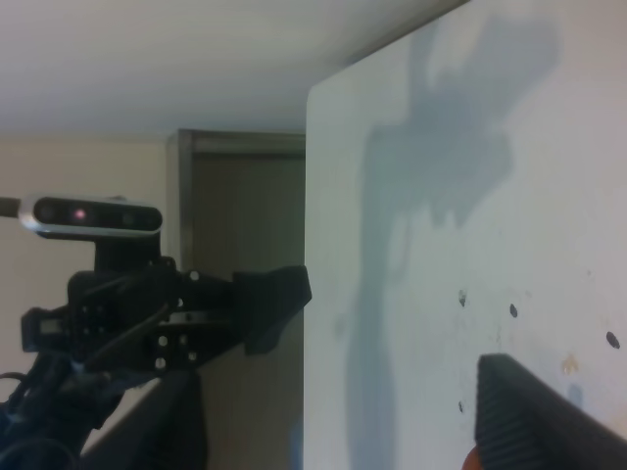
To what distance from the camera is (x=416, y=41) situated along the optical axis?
1.543 feet

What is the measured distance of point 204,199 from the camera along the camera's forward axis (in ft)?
3.196

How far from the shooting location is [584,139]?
0.298 m

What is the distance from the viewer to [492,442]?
11.2cm

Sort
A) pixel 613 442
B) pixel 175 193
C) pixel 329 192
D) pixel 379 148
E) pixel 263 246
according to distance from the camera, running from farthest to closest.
pixel 263 246 → pixel 175 193 → pixel 329 192 → pixel 379 148 → pixel 613 442

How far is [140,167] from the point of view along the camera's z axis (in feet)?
3.188

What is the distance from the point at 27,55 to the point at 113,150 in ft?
1.418

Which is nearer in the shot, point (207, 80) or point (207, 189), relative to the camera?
point (207, 80)

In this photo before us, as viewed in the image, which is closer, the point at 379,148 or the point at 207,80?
the point at 379,148

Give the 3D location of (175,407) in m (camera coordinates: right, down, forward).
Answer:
(-0.023, 0.028, 0.100)

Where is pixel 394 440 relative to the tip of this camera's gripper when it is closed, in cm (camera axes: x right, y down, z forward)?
(6.7, 14.3, 39.2)

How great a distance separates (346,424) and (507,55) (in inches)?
16.30

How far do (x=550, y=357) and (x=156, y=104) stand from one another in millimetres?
571

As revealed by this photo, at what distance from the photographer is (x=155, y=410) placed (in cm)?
9.8

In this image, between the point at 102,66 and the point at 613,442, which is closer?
the point at 613,442

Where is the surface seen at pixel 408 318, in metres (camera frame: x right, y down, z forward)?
(0.079, 0.066, 0.485)

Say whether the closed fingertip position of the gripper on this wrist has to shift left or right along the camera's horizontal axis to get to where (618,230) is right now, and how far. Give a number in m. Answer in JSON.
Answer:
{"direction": "right", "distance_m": 0.138}

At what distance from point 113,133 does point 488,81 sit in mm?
701

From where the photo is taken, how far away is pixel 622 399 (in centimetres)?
27.4

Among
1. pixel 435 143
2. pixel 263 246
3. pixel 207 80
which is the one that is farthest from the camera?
pixel 263 246

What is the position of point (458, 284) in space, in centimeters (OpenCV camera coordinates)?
(10.2, 3.1, 41.0)

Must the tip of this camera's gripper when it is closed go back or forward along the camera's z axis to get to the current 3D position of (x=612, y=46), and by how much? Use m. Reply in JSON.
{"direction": "forward", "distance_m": 0.161}

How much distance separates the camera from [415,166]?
472mm

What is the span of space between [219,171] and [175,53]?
44.8 cm

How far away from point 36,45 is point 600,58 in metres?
0.438

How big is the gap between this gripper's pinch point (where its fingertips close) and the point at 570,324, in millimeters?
228

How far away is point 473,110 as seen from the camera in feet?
1.294
